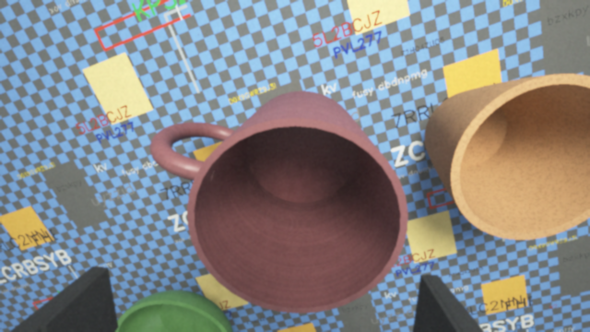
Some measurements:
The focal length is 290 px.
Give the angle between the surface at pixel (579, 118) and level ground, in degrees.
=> 80 deg
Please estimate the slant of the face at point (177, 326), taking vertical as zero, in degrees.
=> 90 deg
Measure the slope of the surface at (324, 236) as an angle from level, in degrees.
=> 90 deg
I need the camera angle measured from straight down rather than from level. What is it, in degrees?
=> 19 deg
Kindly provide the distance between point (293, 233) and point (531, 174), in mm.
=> 160 millimetres
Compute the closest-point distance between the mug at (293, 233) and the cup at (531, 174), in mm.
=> 34 millimetres
